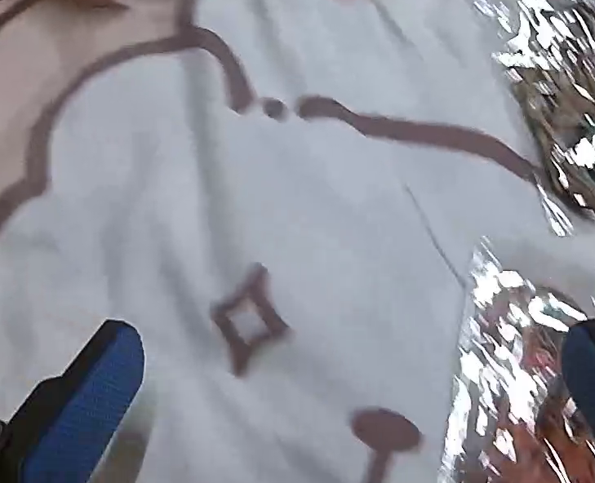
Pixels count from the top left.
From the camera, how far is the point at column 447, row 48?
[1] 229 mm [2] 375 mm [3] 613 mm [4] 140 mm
1
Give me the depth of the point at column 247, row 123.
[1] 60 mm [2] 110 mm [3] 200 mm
3
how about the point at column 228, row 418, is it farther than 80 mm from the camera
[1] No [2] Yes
2
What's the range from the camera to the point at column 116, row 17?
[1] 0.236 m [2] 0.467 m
1
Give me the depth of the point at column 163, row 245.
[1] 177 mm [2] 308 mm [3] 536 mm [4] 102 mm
1
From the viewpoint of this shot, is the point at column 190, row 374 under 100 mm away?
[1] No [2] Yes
1
